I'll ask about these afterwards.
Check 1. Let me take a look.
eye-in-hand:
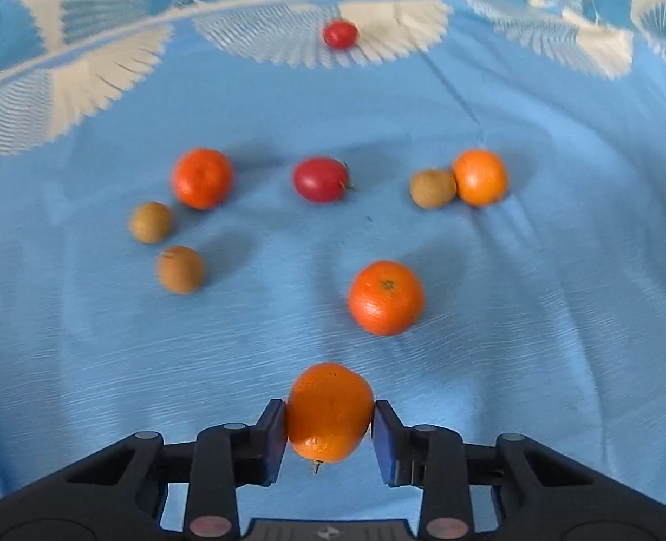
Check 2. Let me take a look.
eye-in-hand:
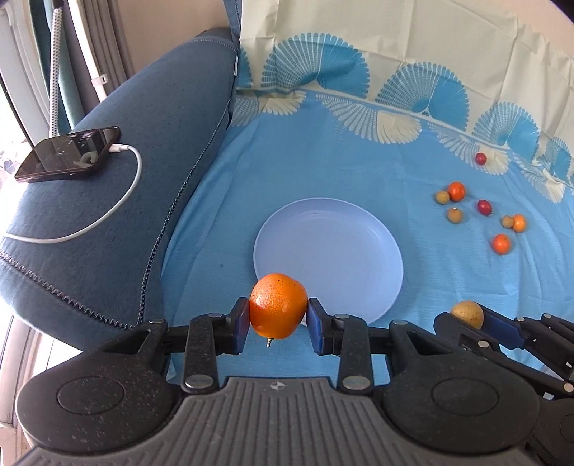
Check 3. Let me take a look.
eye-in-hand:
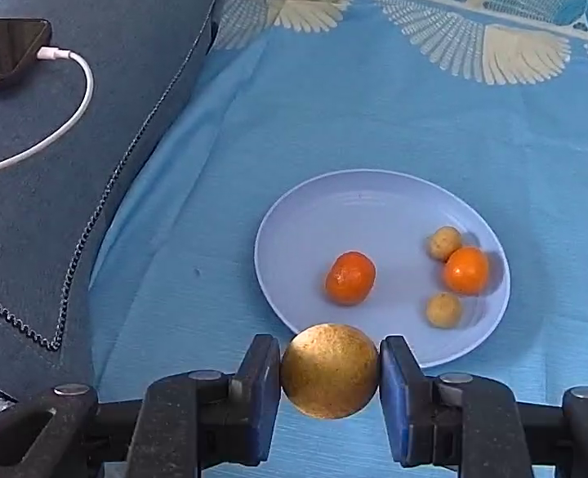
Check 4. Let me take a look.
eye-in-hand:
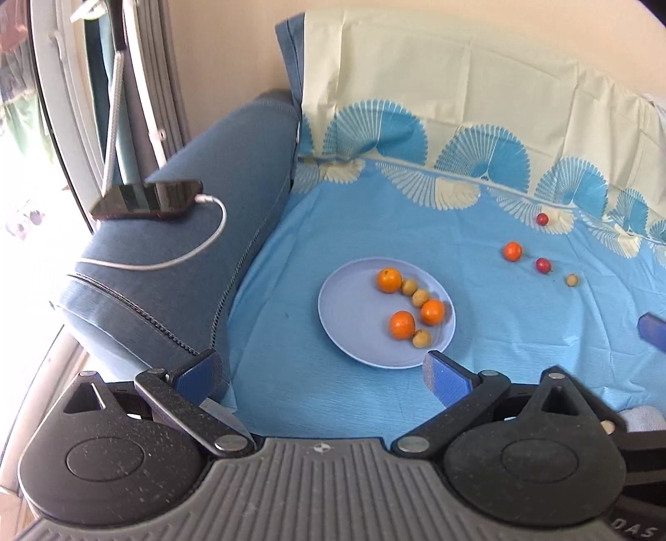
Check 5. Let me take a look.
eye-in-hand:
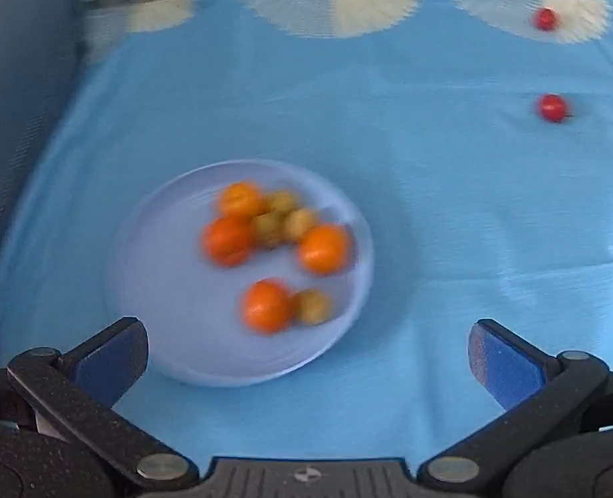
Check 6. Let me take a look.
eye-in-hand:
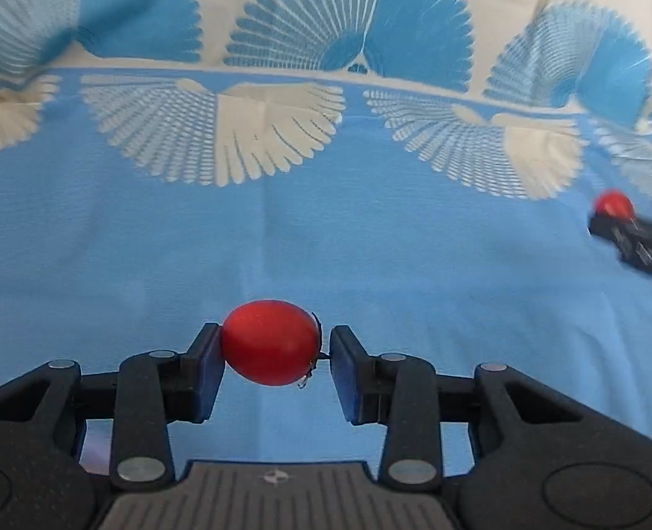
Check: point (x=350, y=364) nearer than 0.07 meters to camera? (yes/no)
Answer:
no
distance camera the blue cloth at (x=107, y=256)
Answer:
0.314 meters
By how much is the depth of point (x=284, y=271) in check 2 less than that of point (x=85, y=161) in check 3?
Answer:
0.088 meters
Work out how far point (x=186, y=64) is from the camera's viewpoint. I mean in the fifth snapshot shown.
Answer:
0.519 meters
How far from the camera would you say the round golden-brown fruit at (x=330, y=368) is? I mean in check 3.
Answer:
0.131 meters
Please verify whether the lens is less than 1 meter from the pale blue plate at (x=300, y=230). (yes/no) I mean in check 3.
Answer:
yes
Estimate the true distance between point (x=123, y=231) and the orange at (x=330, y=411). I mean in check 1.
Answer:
0.188 meters
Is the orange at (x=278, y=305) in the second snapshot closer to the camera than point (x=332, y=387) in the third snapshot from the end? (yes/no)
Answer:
yes
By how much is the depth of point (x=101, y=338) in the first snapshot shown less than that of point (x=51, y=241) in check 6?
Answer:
0.106 meters
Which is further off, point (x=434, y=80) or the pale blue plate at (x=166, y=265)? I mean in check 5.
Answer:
point (x=434, y=80)
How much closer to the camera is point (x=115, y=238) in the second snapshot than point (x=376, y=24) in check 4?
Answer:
0.292 meters
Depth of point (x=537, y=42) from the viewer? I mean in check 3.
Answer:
0.715 meters
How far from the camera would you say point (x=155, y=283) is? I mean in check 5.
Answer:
0.371 meters
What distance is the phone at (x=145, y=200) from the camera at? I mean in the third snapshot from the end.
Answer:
0.343 meters
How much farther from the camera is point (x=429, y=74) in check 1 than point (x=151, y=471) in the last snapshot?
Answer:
0.249 meters
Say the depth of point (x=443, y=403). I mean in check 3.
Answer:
0.107 meters
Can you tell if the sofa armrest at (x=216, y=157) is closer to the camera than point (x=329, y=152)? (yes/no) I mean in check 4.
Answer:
yes
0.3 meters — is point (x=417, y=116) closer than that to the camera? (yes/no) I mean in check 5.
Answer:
no
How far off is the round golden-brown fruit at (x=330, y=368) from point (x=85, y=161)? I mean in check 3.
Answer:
0.344 meters
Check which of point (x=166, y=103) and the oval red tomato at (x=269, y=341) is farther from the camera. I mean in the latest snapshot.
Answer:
point (x=166, y=103)
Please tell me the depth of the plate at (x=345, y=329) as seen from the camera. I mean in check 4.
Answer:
0.413 meters
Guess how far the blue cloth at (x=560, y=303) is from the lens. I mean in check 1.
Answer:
0.213 meters
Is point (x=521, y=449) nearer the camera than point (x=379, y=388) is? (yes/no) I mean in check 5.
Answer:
yes
